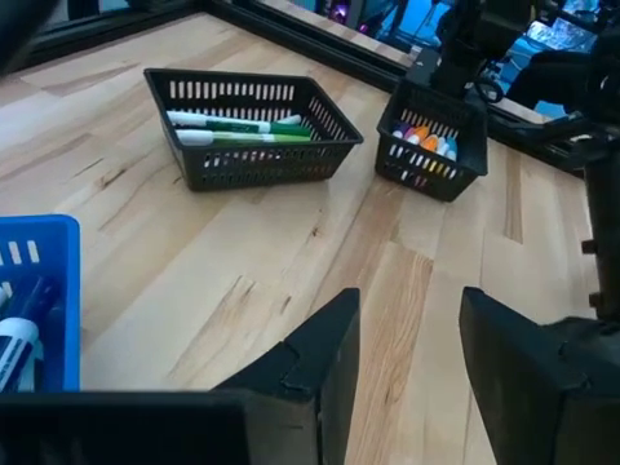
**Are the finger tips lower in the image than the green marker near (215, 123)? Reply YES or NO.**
YES

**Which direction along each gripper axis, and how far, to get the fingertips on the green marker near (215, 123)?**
left 14.8 cm, up 2.5 cm, forward 27.0 cm

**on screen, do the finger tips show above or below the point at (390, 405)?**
above

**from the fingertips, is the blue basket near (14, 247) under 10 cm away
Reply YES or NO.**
NO

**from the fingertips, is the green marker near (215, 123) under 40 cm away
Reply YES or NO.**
YES

